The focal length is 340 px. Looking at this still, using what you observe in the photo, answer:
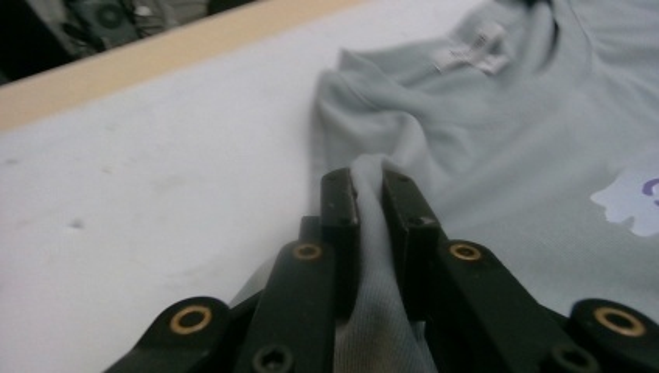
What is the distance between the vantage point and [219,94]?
8.10 inches

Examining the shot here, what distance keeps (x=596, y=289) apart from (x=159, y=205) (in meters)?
0.175

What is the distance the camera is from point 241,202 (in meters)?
0.159

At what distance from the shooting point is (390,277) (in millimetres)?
80

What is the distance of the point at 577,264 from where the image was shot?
0.109 m

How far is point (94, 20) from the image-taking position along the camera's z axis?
109.3cm

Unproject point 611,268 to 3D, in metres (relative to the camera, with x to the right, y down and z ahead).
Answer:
(0.090, 0.026, 0.107)

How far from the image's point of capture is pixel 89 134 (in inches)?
7.62

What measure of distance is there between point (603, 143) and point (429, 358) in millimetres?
147

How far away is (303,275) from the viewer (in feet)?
0.214

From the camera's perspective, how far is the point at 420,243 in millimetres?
75

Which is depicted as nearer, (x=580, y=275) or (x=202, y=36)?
(x=580, y=275)

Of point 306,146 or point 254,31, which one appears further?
point 254,31

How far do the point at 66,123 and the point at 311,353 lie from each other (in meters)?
0.226

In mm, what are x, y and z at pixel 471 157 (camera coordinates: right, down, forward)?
(65, -14, 156)

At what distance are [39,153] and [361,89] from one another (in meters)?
0.183

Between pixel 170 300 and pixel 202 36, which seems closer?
pixel 170 300
